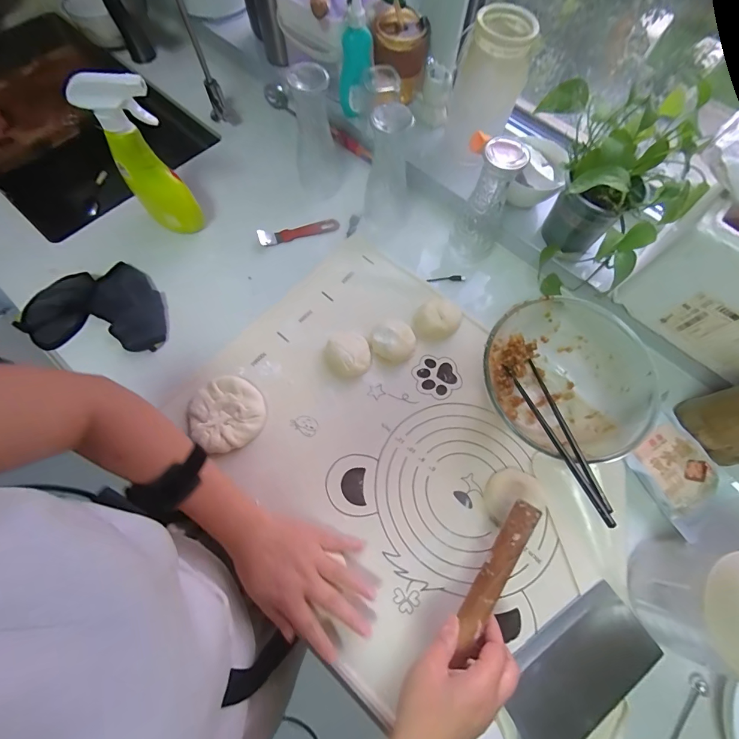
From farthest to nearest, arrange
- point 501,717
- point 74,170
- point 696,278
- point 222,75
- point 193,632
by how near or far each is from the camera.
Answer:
point 74,170 → point 222,75 → point 696,278 → point 501,717 → point 193,632

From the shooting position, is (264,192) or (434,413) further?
(264,192)

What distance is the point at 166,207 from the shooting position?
0.539 meters

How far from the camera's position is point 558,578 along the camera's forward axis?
16.56 inches

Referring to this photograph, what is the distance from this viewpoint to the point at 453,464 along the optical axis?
468mm

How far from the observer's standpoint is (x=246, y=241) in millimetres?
584

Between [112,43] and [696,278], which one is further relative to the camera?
[112,43]

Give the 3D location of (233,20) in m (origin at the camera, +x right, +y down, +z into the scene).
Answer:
(-0.275, -0.701, 0.700)

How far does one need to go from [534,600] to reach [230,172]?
78.9 cm

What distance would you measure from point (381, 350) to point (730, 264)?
16.22 inches

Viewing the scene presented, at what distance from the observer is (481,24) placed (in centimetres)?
46.4

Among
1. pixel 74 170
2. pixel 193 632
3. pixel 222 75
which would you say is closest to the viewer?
pixel 193 632

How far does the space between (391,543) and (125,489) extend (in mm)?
294

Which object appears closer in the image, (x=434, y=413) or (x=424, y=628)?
(x=424, y=628)

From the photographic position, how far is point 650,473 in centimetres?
43.8

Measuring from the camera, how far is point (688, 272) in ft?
1.355

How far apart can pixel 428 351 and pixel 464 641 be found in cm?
33.9

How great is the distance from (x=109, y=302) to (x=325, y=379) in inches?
13.18

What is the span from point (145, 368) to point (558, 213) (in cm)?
64.2

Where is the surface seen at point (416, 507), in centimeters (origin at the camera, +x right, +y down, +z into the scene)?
(5.9, 17.4, 44.7)

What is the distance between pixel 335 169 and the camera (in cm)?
60.9

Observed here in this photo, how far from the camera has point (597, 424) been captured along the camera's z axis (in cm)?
45.1

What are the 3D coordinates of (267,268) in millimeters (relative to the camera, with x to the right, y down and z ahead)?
(-163, -161, 559)
